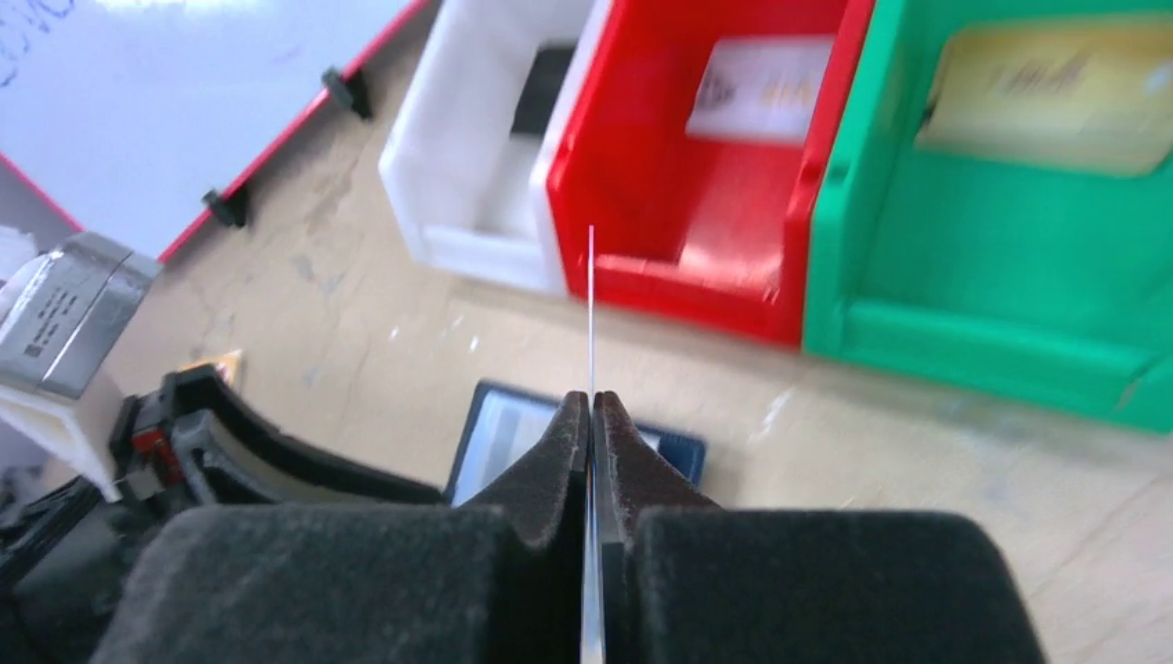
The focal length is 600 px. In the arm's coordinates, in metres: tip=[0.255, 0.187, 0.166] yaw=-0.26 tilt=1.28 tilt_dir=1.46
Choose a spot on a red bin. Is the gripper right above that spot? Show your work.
Red bin: at (695, 204)
Going straight down, the gripper lands at: (744, 475)
Error right in the picture ≈ -0.013 m
Error up in the picture ≈ 0.145 m
Picture right, in the arm's axes = (cos(yaw), sin(yaw)) = (cos(-0.26), sin(-0.26)) = (0.966, -0.257)
Picture up, in the arm's axes = (-sin(yaw), cos(yaw)) = (0.257, 0.966)
Move = error right × picture right + error up × picture up = -0.013 × (0.966, -0.257) + 0.145 × (0.257, 0.966) = (0.025, 0.143) m
New position = tip + move = (0.255, 0.187) + (0.025, 0.143) = (0.280, 0.330) m
Length of the move = √(0.025² + 0.143²) = 0.145 m
Lined up (within 0.02 m)? 0.145 ≥ 0.02, so no
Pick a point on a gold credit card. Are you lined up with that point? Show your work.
Gold credit card: at (1053, 89)
Going straight down, the gripper lands at: (744, 475)
Error right in the picture ≈ 0.149 m
Error up in the picture ≈ 0.148 m
Picture right, in the arm's axes = (cos(yaw), sin(yaw)) = (cos(-0.26), sin(-0.26)) = (0.966, -0.257)
Picture up, in the arm's axes = (-sin(yaw), cos(yaw)) = (0.257, 0.966)
Move = error right × picture right + error up × picture up = 0.149 × (0.966, -0.257) + 0.148 × (0.257, 0.966) = (0.182, 0.105) m
New position = tip + move = (0.255, 0.187) + (0.182, 0.105) = (0.437, 0.292) m
Length of the move = √(0.182² + 0.105²) = 0.210 m
Lined up (within 0.02 m)? 0.210 ≥ 0.02, so no
